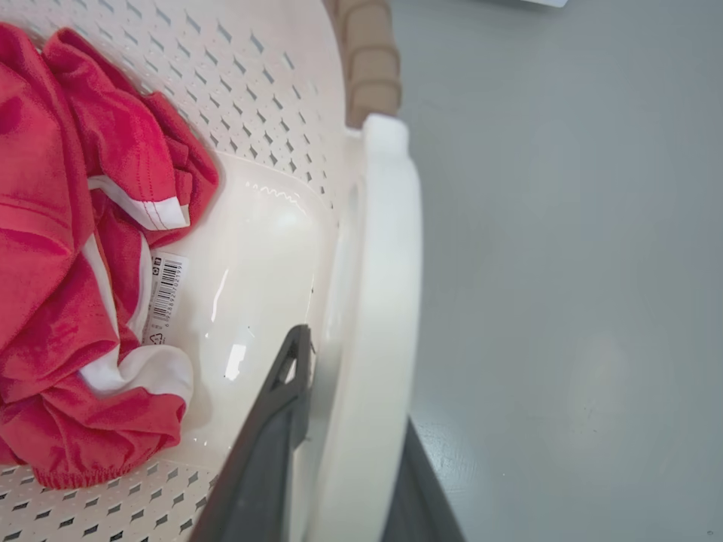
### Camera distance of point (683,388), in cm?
Somewhere near 20.3 centimetres.

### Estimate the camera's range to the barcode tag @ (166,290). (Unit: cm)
About 19.9 centimetres from the camera.

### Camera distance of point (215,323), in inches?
Around 8.0 inches.

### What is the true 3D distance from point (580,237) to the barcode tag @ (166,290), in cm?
~22.5 centimetres

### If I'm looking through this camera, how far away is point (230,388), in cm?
Approximately 20.1 centimetres.

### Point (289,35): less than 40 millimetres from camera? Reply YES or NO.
NO

